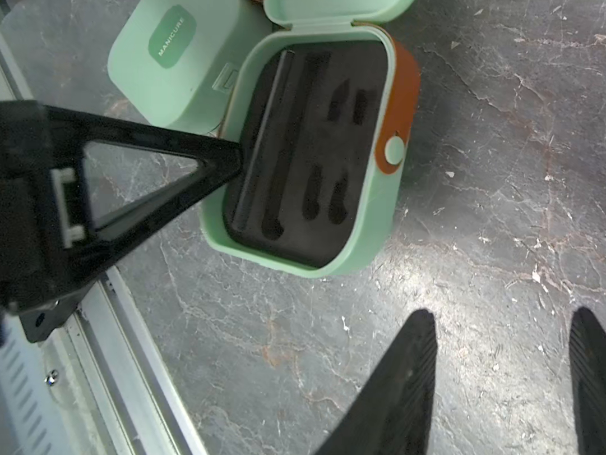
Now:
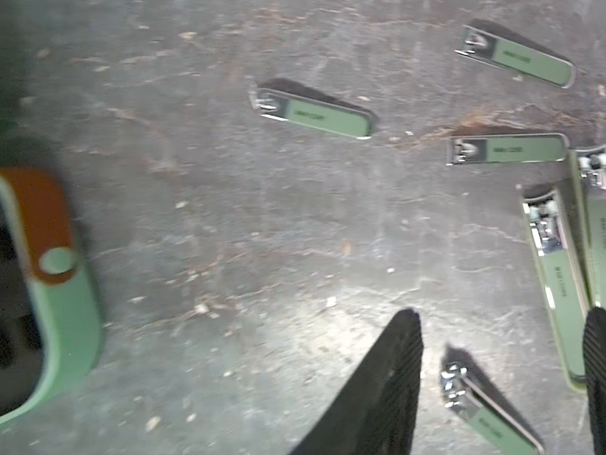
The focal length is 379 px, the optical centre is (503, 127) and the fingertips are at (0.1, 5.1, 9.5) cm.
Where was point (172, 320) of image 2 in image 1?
[508, 273]
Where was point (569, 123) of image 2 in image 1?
out of view
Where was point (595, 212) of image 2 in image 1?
out of view
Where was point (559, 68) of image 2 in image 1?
out of view
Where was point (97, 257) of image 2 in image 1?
[465, 189]
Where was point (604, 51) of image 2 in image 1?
out of view
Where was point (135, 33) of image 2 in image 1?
[556, 21]
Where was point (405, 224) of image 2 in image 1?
out of view
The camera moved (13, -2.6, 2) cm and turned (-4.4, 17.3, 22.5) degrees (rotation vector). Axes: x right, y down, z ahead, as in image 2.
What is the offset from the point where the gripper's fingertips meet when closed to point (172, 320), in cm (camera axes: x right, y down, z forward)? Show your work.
In image 1: (508, 273)
Lens distortion: small
Without the rotation = (508, 273) rotated by (4.4, -17.3, -22.5) degrees = (446, 253)
Disparity in x = 446 - 172 = 274 px
Pixels from centre = 446 - 503 = -57 px
Depth = (focal length · move right - pixels from centre · move ahead) / disparity = (379 · 13 - (-57) · 2) / 274 = (4927 - (-114)) / 274 = 5041 / 274 = 18.4 cm
Right of the camera ≈ -16.1 cm
Down from the camera ≈ 8.8 cm
From the fingertips = (right, down, depth) - fingertips = (-16.1, 8.8, 18.4) - (0.1, 5.1, 9.5) = (-16.2, 3.7, 8.9) cm
Would closing now pinch that exact spot? no
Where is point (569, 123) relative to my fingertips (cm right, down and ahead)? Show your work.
In image 1: out of view, so can't triangulate
Depth ≈ 18.6 cm
Right of the camera = (x - centre x) · depth / focal length = (569 - 503) · 18.6 / 379 = 3.2 cm
Down from the camera = (y - centre y) · depth / focal length = (123 - 127) · 18.6 / 379 = -0.2 cm
From the fingertips = (right, down, depth) - fingertips = (3.2, -0.2, 18.6) - (0.1, 5.1, 9.5) = (3.1, -5.3, 9.1) cm
Would closing now pinch that exact spot? no
